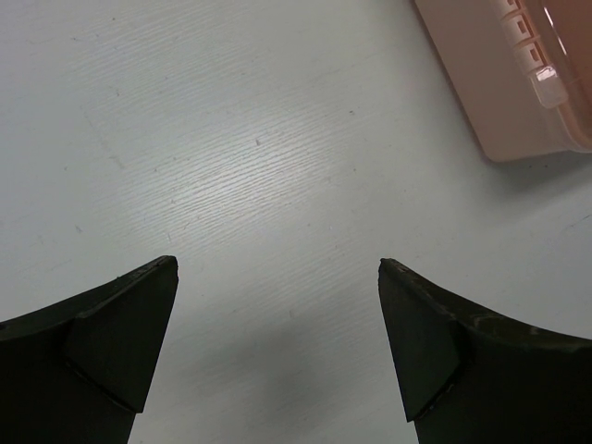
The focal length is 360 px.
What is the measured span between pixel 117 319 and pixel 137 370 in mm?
23

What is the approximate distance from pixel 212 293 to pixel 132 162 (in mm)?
130

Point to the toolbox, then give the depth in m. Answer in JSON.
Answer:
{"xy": [518, 92], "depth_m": 0.261}

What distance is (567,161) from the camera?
352 millimetres

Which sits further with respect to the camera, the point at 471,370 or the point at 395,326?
the point at 395,326

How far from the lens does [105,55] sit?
31.0 centimetres

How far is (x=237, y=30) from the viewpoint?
12.75 inches

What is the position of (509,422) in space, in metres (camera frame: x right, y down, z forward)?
(0.040, 0.036, 0.065)

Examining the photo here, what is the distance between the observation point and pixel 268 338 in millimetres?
310

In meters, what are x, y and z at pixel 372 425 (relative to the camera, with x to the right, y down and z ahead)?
(0.073, 0.174, 0.315)

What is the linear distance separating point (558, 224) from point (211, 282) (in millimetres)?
332

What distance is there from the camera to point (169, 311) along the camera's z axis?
0.141m

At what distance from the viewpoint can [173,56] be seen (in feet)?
1.038

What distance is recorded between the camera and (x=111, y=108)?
1.010 feet

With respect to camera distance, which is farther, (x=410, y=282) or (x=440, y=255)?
(x=440, y=255)

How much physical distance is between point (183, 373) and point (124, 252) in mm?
112

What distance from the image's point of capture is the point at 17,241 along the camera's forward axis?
11.54 inches

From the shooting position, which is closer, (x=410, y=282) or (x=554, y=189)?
(x=410, y=282)
